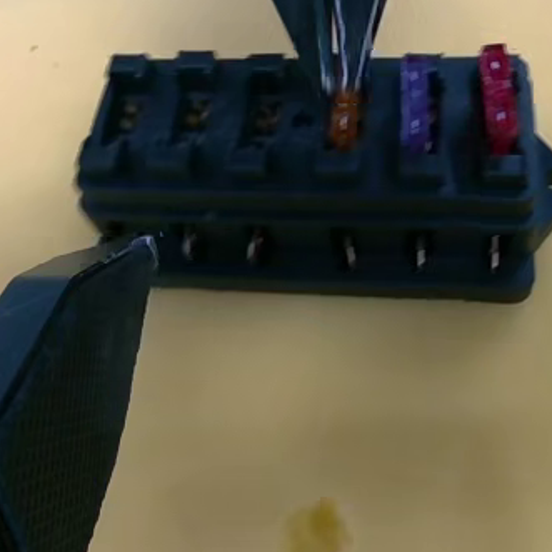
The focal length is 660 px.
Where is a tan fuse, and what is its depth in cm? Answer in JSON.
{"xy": [347, 117], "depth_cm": 12.1}
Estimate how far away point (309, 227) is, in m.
0.128
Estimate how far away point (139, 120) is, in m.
0.138
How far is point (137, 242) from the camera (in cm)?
9.6
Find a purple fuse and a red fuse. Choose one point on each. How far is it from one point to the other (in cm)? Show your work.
Purple fuse: pixel (422, 94), depth ≈ 12.5 cm
Red fuse: pixel (501, 100), depth ≈ 11.8 cm
Gap in the image plane ≈ 1.3 cm
Depth gap = 12.5 - 11.8 = 0.7 cm
Distance = sqrt(gap in the image plane^2 + depth gap^2) = sqrt(1.3^2 + 0.7^2) = 1.5 cm
